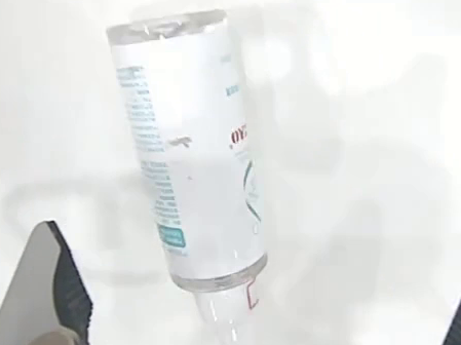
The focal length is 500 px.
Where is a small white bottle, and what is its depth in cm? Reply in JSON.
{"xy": [192, 156], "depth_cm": 16.7}
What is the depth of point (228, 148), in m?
0.172
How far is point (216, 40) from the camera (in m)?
0.155
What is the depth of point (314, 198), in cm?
20.6
